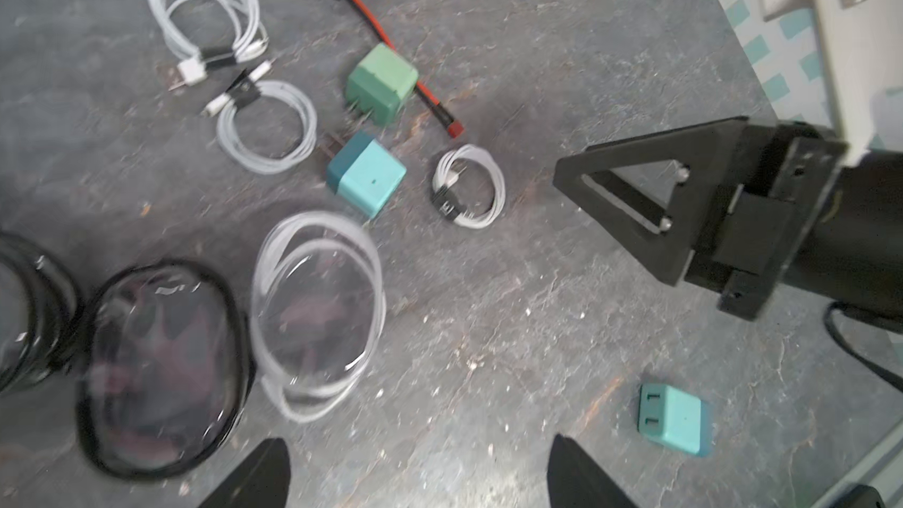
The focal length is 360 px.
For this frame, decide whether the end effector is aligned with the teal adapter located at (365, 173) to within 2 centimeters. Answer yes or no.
No

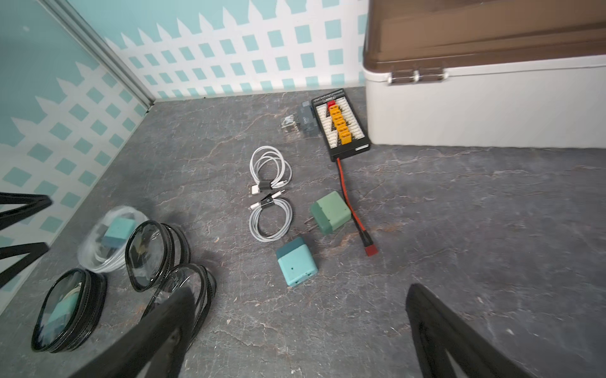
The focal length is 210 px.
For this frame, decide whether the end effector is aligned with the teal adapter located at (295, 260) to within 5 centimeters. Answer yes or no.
No

